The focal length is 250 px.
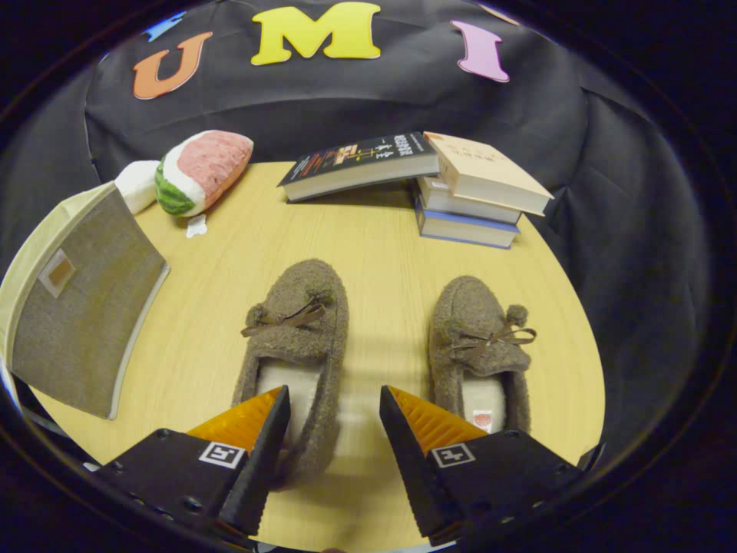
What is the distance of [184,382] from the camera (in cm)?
16.9

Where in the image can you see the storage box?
(77, 307)

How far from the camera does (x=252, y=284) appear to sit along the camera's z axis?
271 millimetres

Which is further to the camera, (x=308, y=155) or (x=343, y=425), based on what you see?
(x=308, y=155)

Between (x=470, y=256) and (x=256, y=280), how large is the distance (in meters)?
0.300

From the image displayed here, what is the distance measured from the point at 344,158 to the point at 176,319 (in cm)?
38.7

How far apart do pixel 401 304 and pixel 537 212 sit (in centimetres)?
28.5

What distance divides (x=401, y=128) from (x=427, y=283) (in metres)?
0.568

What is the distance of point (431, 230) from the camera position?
362 millimetres

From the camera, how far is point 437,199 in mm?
336

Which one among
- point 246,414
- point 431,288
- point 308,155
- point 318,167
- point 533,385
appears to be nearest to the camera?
point 246,414

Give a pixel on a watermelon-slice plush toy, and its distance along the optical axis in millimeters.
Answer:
(201,170), 316 millimeters

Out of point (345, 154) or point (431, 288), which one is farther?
point (345, 154)

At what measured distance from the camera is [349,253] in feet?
1.078

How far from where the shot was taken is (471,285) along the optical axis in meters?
0.229

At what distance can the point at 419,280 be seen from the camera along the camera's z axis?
302mm

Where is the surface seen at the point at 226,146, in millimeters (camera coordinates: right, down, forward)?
(-285, -314, 378)

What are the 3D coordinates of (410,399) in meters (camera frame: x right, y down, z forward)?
(0.026, 0.082, 0.127)

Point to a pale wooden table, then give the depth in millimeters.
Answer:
(376, 246), 344 millimeters

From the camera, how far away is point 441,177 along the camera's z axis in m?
0.345
